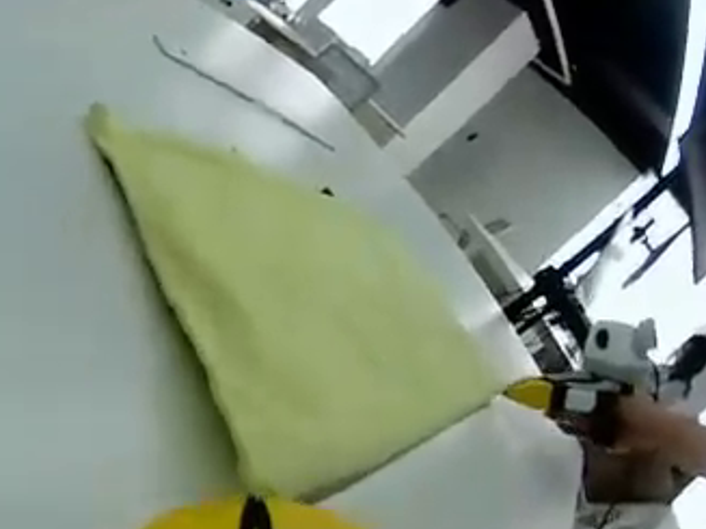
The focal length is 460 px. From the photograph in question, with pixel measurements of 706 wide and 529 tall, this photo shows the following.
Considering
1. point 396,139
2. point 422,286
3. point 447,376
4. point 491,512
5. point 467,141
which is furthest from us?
point 467,141

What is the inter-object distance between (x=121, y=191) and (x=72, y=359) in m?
0.103

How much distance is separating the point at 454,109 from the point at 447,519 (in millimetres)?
4736

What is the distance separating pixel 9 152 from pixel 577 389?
1.605ft

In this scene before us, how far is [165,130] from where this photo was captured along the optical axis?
0.889 ft

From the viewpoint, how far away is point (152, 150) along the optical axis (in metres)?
0.228

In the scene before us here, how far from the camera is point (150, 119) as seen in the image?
26.6cm

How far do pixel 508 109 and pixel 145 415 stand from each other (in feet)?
18.912

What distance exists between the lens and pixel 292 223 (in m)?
0.307

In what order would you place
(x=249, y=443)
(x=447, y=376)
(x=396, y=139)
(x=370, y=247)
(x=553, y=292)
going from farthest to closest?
1. (x=396, y=139)
2. (x=553, y=292)
3. (x=370, y=247)
4. (x=447, y=376)
5. (x=249, y=443)

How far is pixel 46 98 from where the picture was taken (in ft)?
0.630

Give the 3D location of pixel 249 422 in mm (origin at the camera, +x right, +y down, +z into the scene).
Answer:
(-35, 55, 149)

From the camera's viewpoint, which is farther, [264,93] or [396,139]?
[396,139]

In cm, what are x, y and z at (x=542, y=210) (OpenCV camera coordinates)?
(219.2, -63.5, 486.4)

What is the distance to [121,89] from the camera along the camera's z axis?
267 millimetres

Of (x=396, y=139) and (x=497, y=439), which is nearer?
(x=497, y=439)

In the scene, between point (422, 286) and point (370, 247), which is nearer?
point (370, 247)

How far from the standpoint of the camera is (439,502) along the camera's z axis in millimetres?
226

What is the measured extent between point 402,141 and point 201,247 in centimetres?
447.8

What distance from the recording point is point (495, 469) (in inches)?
12.80

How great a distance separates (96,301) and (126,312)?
0.012 meters

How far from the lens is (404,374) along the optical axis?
29.1 cm

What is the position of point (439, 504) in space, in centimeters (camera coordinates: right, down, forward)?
(5.4, 12.9, 22.5)
